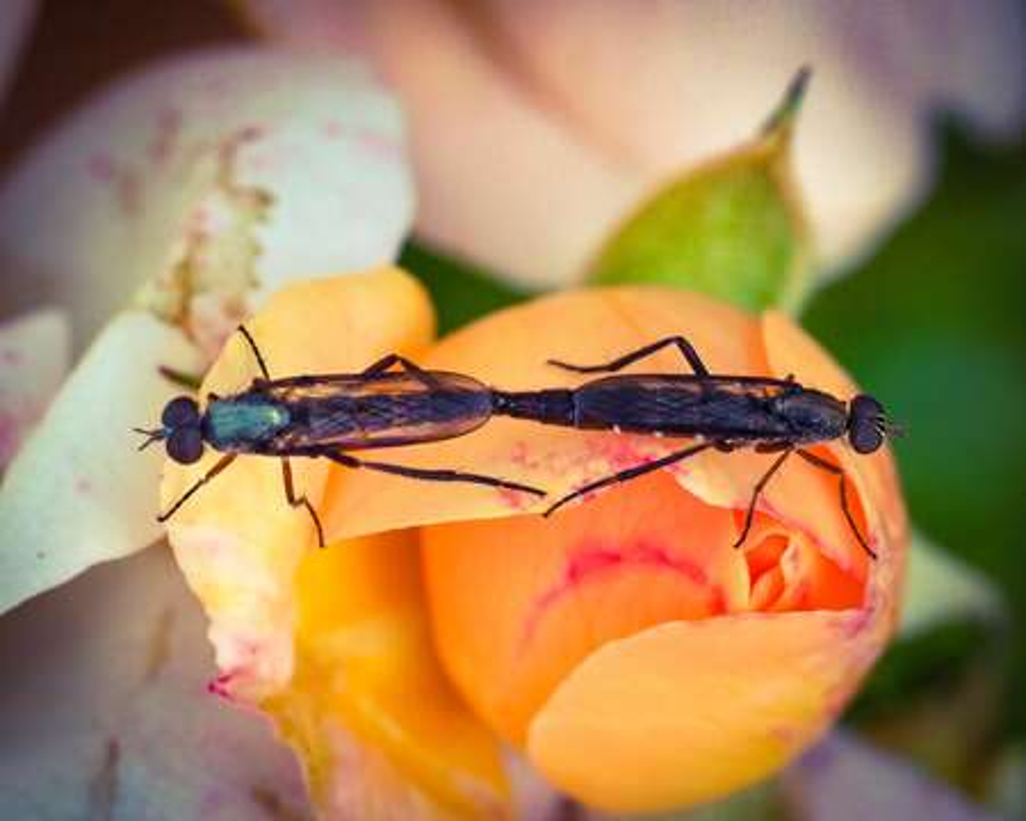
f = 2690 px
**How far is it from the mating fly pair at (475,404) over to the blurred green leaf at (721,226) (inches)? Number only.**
0.5

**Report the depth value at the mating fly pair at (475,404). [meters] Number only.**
0.070

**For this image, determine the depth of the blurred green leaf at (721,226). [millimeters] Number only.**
80

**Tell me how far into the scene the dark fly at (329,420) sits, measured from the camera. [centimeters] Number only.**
7.1

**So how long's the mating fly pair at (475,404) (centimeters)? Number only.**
2.0

